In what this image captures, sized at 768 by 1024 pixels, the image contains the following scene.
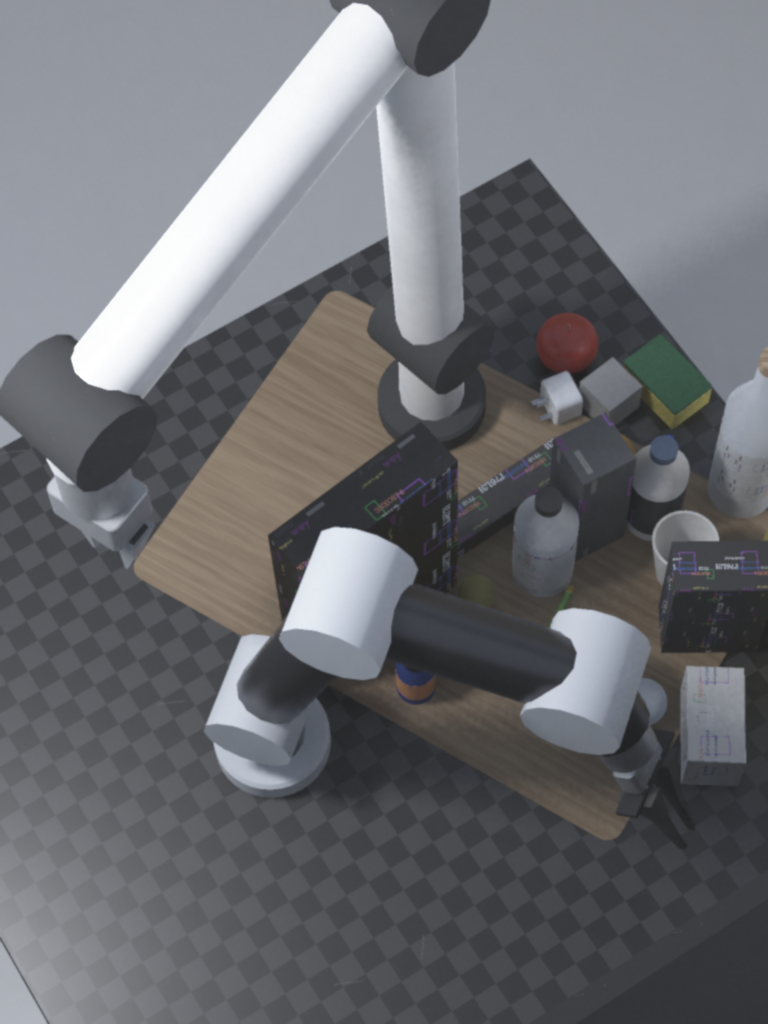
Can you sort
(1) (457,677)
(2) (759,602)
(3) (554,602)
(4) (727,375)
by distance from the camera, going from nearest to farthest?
(1) (457,677)
(2) (759,602)
(3) (554,602)
(4) (727,375)

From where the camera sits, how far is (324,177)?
357.1 cm

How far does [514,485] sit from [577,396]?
133 mm

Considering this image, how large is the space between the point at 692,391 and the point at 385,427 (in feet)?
1.17

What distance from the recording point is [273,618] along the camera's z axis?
8.416 feet

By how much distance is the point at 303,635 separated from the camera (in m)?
2.03

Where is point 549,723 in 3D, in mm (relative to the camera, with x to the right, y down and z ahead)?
(154, 197, 2124)

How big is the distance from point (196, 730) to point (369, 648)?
54.4cm

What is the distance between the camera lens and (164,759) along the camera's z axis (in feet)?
8.19

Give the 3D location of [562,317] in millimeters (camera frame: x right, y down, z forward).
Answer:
(208, -226, 2655)

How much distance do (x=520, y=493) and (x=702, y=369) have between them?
2.958 feet

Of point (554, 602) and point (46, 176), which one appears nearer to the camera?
point (554, 602)

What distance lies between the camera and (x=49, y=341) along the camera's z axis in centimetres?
199.4

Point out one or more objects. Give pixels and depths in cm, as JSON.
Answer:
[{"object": "cube", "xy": [610, 392], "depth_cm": 262.2}]

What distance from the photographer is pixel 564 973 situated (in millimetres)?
2382

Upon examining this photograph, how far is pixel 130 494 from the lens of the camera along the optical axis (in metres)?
2.13

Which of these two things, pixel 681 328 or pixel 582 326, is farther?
pixel 681 328

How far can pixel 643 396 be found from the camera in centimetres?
266.5
